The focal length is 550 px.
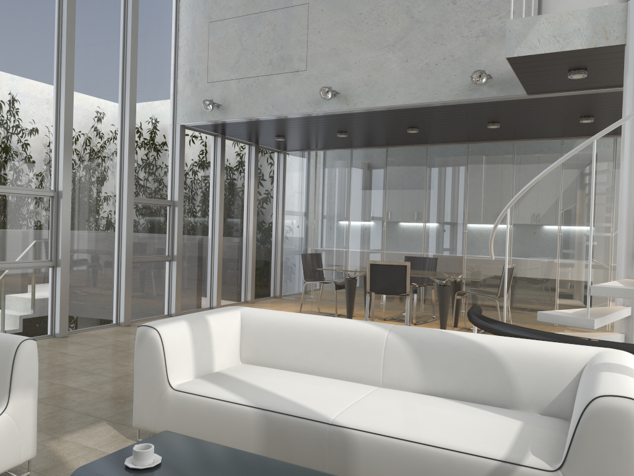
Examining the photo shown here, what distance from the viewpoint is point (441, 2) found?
590cm

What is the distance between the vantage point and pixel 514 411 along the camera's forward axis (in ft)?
9.22

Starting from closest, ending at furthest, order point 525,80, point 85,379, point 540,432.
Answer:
point 540,432 < point 85,379 < point 525,80

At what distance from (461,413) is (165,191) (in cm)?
582

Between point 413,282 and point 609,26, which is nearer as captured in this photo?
point 609,26

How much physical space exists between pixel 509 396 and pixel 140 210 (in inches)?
220

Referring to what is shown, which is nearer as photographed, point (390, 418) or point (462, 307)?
point (390, 418)

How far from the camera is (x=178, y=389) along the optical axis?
3.08 m

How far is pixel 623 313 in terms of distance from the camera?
3.75m

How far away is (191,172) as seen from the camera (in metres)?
8.03

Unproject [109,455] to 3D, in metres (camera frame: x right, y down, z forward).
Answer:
(-0.80, 0.84, 2.11)

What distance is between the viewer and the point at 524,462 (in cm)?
222

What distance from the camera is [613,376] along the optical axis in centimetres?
229

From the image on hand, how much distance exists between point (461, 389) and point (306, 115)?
14.9 ft

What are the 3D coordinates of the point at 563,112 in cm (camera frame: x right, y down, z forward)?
(280, -142, 623)

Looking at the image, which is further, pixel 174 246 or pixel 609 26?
pixel 174 246

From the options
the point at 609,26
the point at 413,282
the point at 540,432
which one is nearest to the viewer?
the point at 540,432

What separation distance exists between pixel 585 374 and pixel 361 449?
1.13 m

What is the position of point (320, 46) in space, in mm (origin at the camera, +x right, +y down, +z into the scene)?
(41, -2303, 6598)

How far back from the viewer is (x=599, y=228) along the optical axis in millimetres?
7653

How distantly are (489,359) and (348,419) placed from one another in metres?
0.87

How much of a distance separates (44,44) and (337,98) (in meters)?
3.25

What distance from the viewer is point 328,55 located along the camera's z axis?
21.5 feet
